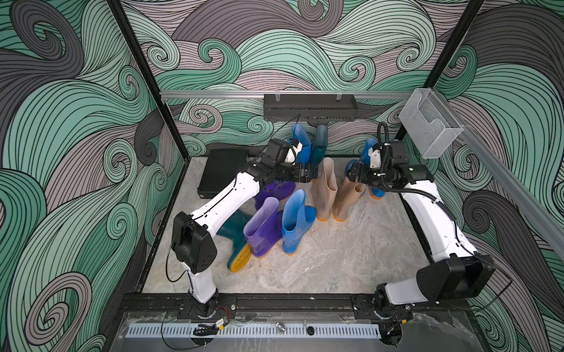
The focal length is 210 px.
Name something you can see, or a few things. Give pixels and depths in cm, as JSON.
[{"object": "beige rain boot large", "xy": [323, 196], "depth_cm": 81.5}, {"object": "black base rail", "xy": [133, 306], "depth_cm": 75.9}, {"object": "white perforated front strip", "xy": [318, 331], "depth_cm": 71.0}, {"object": "white mesh wire basket", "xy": [428, 121], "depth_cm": 80.4}]
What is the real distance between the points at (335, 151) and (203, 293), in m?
0.973
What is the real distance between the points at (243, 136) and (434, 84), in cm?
91.9
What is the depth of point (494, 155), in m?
0.664
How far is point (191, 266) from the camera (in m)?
0.476
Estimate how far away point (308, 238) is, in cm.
91.6
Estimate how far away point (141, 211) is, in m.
0.883
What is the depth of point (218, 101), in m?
1.021
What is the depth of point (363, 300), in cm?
76.6
